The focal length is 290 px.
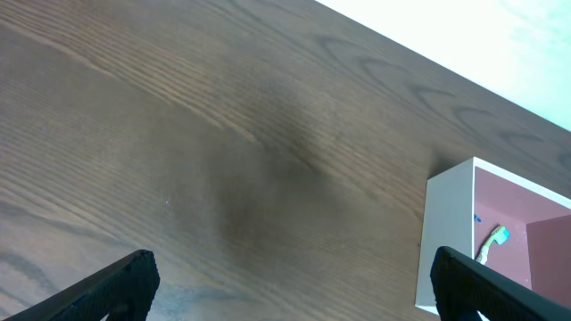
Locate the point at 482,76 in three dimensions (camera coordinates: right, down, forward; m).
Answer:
(0.389, -0.170, 0.574)

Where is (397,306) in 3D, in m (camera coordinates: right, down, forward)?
(0.139, 0.184, 0.364)

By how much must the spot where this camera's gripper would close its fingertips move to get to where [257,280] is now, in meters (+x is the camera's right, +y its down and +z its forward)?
(-0.034, 0.105, 0.240)

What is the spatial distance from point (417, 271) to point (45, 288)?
0.429 metres

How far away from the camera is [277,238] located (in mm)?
360

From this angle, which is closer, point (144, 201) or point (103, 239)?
point (103, 239)

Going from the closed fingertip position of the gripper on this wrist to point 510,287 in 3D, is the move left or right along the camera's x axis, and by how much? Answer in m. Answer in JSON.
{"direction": "right", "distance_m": 0.051}

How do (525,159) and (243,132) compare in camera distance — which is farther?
(525,159)

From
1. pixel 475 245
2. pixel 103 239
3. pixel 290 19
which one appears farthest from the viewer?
pixel 290 19

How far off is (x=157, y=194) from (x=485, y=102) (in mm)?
618

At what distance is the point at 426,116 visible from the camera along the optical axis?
514 millimetres

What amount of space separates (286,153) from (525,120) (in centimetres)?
51.7

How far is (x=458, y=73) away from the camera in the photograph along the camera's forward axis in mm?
588

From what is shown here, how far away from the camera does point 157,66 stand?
0.416m

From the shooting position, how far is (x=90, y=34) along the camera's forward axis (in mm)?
410

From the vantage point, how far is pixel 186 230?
33.7 centimetres

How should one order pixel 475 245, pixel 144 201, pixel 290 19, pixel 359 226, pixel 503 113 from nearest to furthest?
1. pixel 144 201
2. pixel 359 226
3. pixel 475 245
4. pixel 290 19
5. pixel 503 113

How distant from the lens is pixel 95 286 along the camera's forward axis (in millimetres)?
72

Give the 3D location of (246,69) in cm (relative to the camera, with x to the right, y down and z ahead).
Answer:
(-6.5, -14.3, 45.5)

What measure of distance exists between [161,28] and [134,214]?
290 mm

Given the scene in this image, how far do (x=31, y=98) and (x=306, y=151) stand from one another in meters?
0.355

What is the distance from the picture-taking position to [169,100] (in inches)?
15.71

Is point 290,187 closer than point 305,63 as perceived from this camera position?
Yes

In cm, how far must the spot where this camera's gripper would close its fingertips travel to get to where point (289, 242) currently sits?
27.5

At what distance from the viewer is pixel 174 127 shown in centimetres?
38.5

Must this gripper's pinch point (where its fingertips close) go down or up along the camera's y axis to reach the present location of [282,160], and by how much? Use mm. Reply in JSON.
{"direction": "up", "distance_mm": 34}

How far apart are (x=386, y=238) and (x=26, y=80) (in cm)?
51.0
